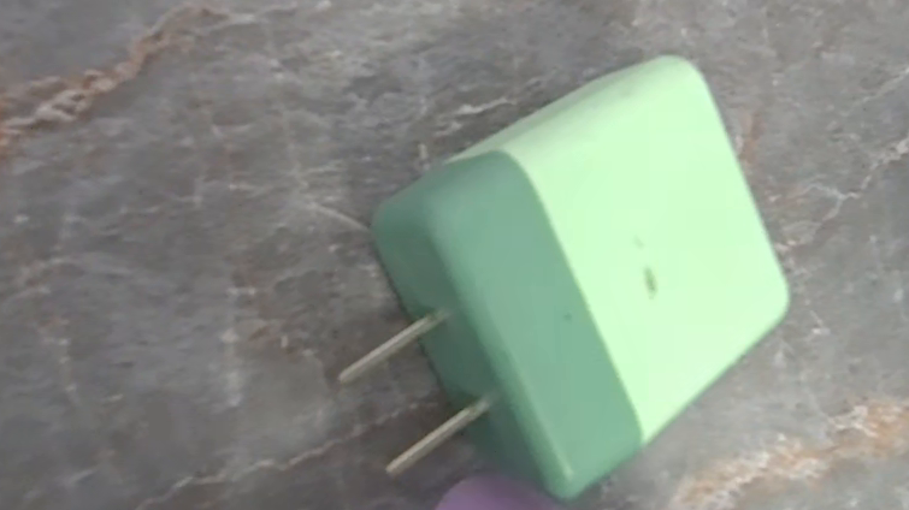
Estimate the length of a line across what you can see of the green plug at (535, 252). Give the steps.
Real size ≈ 4.2 cm
Endpoints: (478, 146), (640, 448)
Size in the image = sqrt((640 - 478)^2 + (448 - 146)^2) = 343 px
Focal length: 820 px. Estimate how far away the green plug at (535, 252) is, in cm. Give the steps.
Depth = focal length * real size / size in the image = 820 * 4.2 / 343 = 10.0 cm
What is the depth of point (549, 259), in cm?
10.0
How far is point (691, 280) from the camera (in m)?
0.108
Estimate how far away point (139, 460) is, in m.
0.108
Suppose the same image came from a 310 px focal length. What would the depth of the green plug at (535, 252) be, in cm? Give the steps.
Depth = focal length * real size / size in the image = 310 * 4.2 / 343 = 3.8 cm
